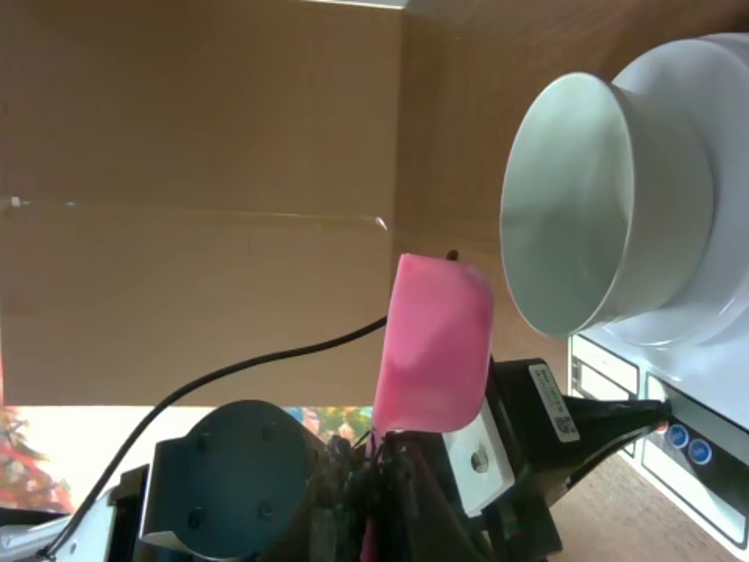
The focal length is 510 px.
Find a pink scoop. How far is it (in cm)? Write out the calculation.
Position in the image: (440, 317)
Edges: (424, 429), (450, 261)
Span in the image = sqrt((450 - 424)^2 + (429 - 261)^2) = 170 px
Real span ≈ 3.6 cm
Distance = focal length * real span / span in the image = 510 * 3.6 / 170 = 10.8 cm
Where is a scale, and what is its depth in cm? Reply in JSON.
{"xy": [718, 353], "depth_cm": 21.7}
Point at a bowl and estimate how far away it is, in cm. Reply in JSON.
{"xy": [607, 194], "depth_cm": 26.5}
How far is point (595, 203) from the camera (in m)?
0.28
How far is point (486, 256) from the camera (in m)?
0.55
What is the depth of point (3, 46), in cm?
90.3
